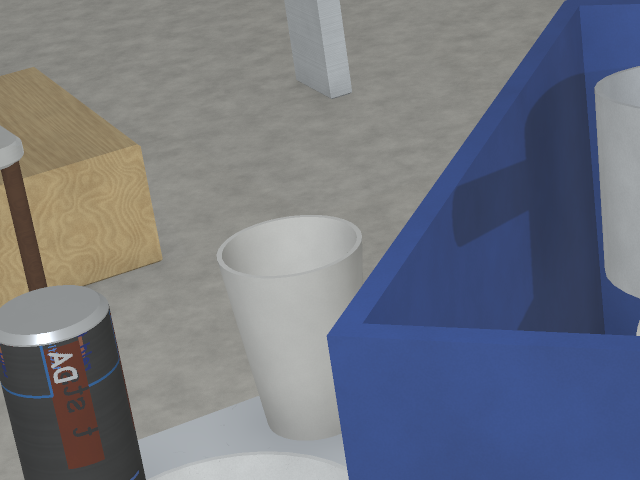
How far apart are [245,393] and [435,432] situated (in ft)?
6.533

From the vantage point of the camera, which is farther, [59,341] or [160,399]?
[160,399]

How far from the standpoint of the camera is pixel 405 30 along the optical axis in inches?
164.00

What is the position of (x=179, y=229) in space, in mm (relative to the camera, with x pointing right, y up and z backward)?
(-268, 20, -3227)

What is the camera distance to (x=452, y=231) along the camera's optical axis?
0.734 meters

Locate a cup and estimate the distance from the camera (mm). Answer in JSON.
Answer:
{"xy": [293, 313], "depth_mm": 942}

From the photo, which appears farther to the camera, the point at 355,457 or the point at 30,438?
the point at 30,438

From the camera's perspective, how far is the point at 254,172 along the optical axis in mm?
3442

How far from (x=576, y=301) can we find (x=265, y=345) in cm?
17.8

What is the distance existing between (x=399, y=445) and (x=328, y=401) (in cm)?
34.0

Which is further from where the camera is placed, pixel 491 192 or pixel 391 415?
pixel 491 192

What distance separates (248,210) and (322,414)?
2296 millimetres

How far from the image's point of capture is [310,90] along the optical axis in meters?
3.855

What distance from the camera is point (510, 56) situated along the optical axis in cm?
387.8

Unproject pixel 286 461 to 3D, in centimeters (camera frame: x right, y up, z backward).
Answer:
(-1.8, -11.6, -88.7)

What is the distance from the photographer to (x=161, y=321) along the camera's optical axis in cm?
287.6

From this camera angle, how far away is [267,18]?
4424 mm

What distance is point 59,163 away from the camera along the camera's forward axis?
297.5 centimetres
